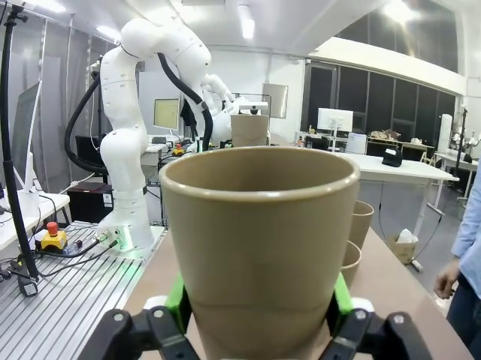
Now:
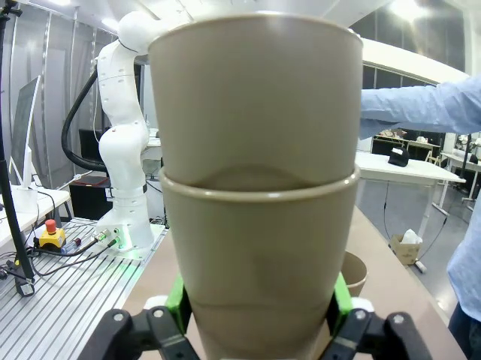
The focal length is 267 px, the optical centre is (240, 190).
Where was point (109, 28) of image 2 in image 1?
[103, 35]
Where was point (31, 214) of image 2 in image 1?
[32, 218]
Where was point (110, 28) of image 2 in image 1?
[105, 35]
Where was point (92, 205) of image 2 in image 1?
[89, 211]
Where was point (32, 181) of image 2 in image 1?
[33, 185]
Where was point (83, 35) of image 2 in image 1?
[78, 42]
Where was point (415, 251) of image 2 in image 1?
[411, 250]
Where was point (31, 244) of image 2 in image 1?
[33, 247]
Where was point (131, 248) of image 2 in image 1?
[132, 249]
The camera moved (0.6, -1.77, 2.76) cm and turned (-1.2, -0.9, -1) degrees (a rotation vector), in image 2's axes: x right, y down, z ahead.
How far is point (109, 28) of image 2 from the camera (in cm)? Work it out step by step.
In image 1: (103, 35)
Lens distortion: too large to triangulate
Depth by eye: about 393.8 cm
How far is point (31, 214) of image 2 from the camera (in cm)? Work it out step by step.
In image 1: (32, 218)
Lens distortion: too large to triangulate
Depth by eye: about 74.1 cm
